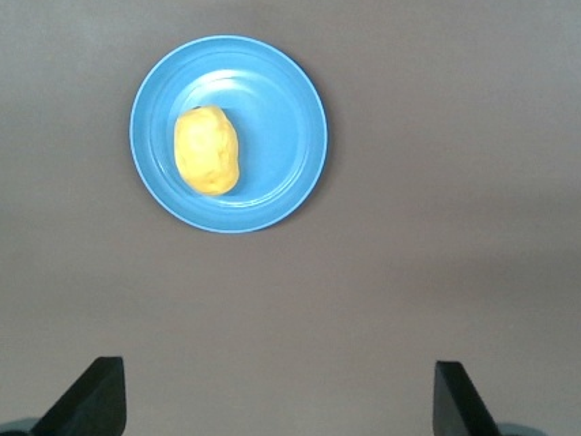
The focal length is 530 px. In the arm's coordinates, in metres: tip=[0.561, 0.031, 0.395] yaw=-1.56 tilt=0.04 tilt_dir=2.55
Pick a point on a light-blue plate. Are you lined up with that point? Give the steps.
Light-blue plate: at (236, 74)
Where the gripper would land: (313, 182)
Gap right in the image ≈ -0.078 m
Gap up in the image ≈ 0.110 m
Image right, in the arm's axes = (cos(yaw), sin(yaw)) = (cos(-1.56), sin(-1.56)) = (0.011, -1.000)
Image up, in the arm's axes = (-sin(yaw), cos(yaw)) = (1.000, 0.011)
Move = gap right × image right + gap up × image up = -0.078 × (0.011, -1.000) + 0.110 × (1.000, 0.011) = (0.109, 0.079) m
New position = tip + move = (0.561, 0.031) + (0.109, 0.079) = (0.670, 0.110) m
Distance to move = √(0.109² + 0.079²) = 0.135 m
Lined up (within 0.02 m)? 0.135 ≥ 0.02, so no
